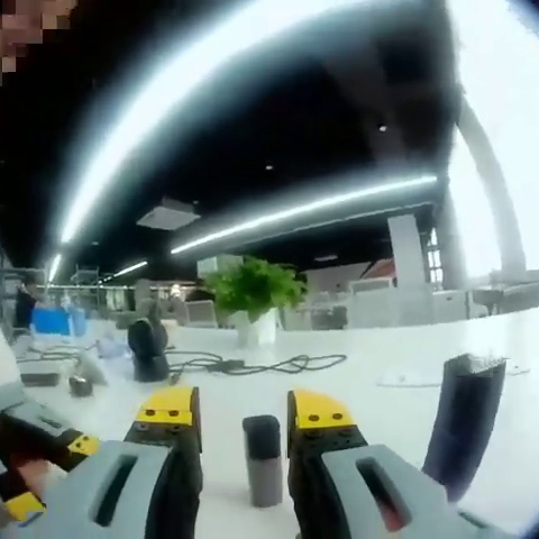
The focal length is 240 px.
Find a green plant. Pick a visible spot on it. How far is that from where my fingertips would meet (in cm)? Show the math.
Where the fingertips would meet: pixel (273, 375), depth ≈ 12.8 cm
Green plant: pixel (255, 286), depth ≈ 79.9 cm
Ahead = object depth - fingertip depth = 79.9 - 12.8 = 67.1 cm
Right of the fingertips ≈ -0.4 cm
Down from the fingertips ≈ -2.5 cm
Straight-line distance = √(ahead² + right² + down²) = √(67.1² + (-0.4)² + (-2.5)²) = 67.1 cm
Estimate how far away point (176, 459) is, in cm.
5.5
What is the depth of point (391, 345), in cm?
57.9
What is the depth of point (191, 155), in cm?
272.5
